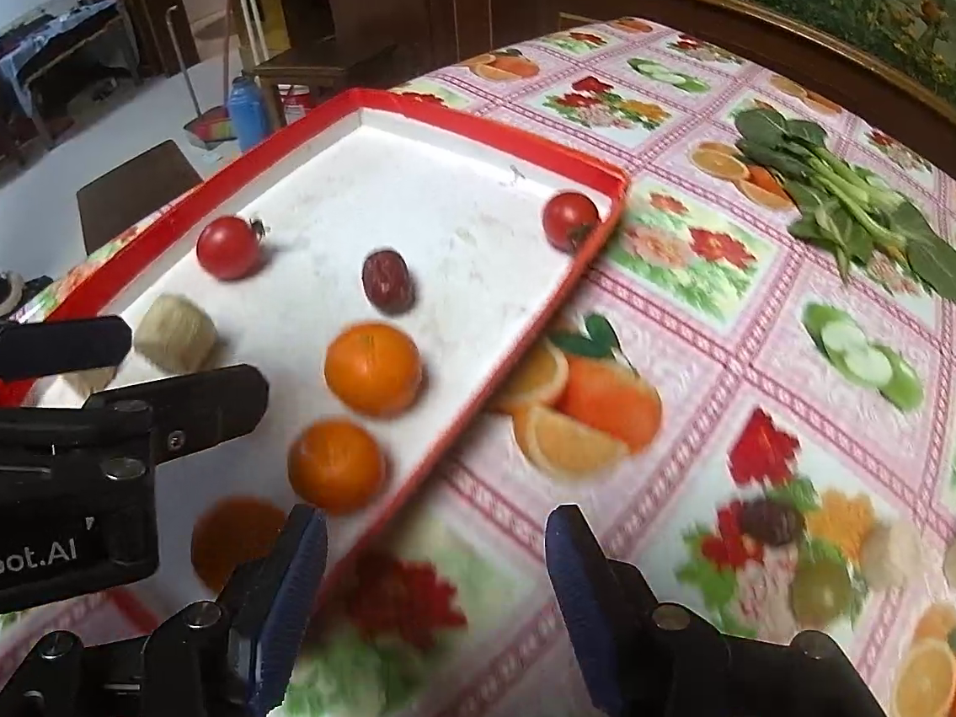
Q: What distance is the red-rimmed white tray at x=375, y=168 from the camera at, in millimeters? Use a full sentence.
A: The z-distance from the camera to the red-rimmed white tray at x=375, y=168 is 301 mm.
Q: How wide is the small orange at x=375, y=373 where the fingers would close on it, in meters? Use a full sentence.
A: In reality, the small orange at x=375, y=373 is 0.036 m wide.
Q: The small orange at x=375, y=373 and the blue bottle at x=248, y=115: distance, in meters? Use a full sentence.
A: The estimated distance from the blue bottle at x=248, y=115 to the small orange at x=375, y=373 is 1.777 m.
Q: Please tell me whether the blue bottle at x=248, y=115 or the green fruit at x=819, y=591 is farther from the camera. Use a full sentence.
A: From the camera's viewpoint, the farther of the blue bottle at x=248, y=115 and the green fruit at x=819, y=591 is the blue bottle.
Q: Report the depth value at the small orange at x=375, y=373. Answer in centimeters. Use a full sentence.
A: The camera sees the small orange at x=375, y=373 at a depth of 18.3 cm.
